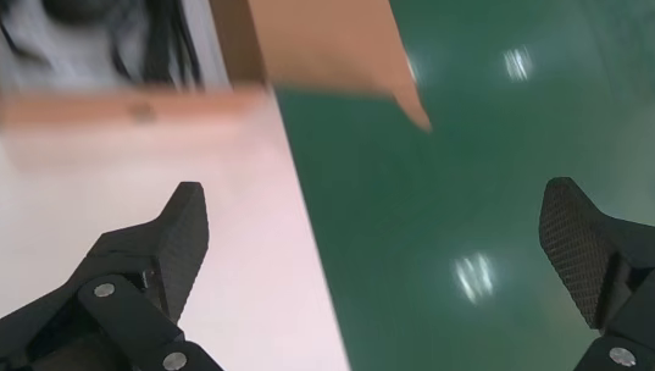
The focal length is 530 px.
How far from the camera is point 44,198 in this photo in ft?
1.121

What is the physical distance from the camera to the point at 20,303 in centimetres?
31.8

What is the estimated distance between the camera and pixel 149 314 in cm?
9.4

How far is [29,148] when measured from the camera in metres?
0.347

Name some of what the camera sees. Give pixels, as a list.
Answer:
- box (129,108)

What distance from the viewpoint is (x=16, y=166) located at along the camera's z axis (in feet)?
1.116

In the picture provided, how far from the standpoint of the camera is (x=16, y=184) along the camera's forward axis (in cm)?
33.7

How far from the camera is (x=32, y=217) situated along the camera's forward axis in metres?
0.333

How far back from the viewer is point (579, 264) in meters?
0.125
